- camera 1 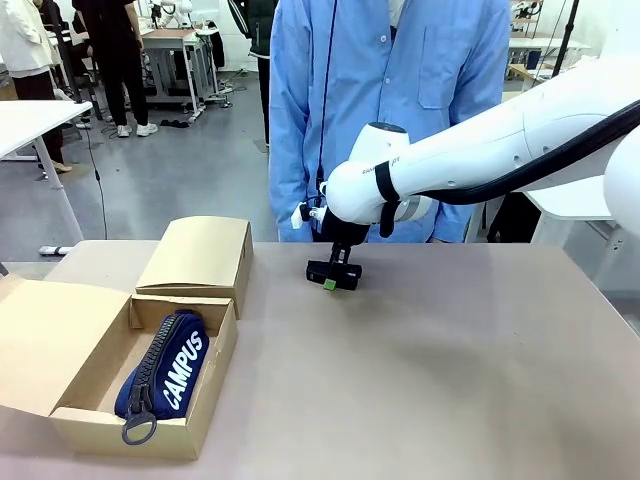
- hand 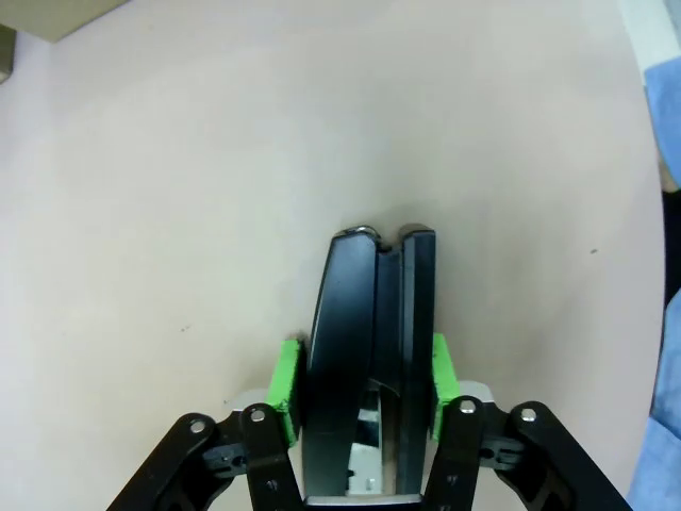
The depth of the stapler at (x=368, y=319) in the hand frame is 124 mm.
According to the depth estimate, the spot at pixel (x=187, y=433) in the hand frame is 93 mm from the camera.
